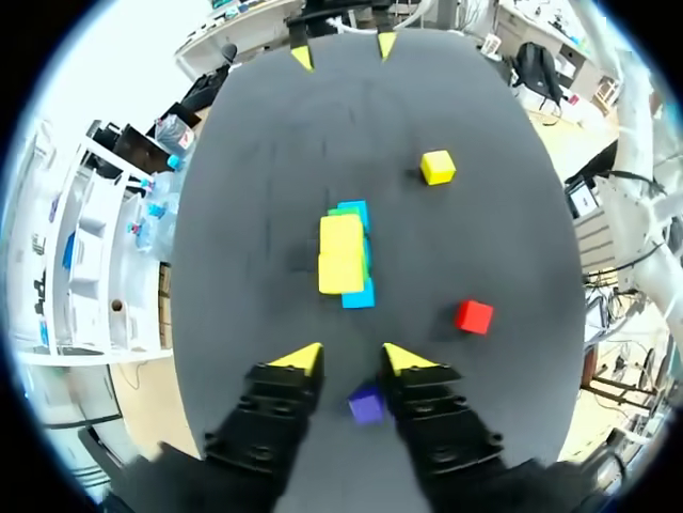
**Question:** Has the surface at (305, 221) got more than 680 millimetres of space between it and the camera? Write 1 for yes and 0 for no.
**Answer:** 0

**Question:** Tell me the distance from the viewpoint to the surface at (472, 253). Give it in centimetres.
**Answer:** 24 centimetres

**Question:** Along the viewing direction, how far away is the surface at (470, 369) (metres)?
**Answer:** 0.22 metres

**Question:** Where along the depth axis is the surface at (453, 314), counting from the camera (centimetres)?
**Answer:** 23 centimetres

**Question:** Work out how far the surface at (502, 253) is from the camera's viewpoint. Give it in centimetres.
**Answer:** 24 centimetres

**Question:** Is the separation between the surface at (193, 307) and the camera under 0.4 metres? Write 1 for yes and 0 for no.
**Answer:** 1

